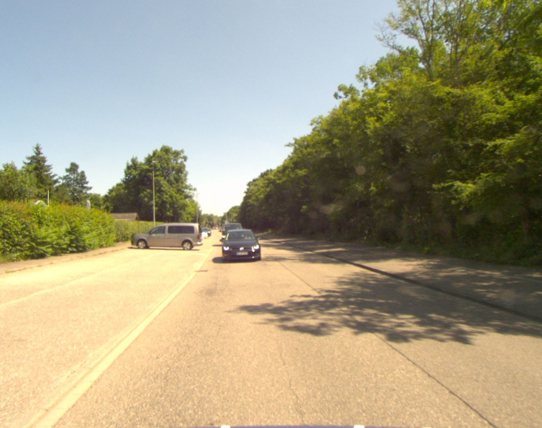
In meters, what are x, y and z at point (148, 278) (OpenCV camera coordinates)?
(-4.10, 2.11, 12.60)

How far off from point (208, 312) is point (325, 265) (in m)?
9.44

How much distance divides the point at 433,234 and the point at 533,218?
8.06m

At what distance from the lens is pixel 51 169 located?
49.7 metres

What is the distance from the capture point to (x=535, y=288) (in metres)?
10.0

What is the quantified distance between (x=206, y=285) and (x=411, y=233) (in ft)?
54.2

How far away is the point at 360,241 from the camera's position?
30619 millimetres

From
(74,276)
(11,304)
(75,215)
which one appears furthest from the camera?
(75,215)

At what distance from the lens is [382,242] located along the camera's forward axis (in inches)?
1065

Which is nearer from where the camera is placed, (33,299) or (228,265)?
(33,299)

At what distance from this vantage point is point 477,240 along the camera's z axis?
62.3 feet

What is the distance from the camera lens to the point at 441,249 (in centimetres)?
1909

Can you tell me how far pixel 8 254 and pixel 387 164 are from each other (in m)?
19.5

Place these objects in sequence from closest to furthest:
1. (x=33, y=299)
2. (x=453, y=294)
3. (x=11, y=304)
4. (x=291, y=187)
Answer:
(x=11, y=304) < (x=33, y=299) < (x=453, y=294) < (x=291, y=187)

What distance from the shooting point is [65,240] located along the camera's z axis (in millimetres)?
18516

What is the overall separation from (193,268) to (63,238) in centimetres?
731

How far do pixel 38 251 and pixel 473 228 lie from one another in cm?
1948

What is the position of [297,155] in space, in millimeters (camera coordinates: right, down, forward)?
(3753, -9277, 64472)

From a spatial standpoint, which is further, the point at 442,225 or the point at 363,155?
the point at 363,155

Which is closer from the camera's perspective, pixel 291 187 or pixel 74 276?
pixel 74 276

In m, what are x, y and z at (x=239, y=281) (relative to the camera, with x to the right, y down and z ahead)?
(-1.01, 2.03, 11.85)

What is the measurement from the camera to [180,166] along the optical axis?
66270 millimetres

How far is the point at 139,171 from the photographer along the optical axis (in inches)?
2492
